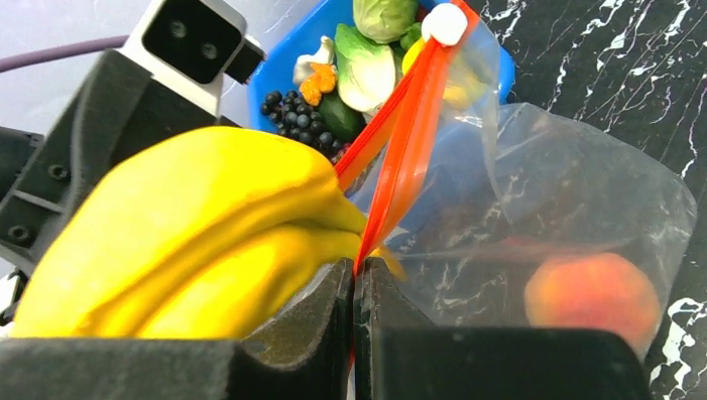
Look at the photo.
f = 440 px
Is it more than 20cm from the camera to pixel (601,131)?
Yes.
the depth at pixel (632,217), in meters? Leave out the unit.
0.323
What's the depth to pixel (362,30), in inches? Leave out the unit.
22.7
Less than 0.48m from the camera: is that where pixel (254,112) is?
No.
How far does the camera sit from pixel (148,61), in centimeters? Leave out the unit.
23.2
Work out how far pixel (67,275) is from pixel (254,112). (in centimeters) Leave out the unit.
54.4
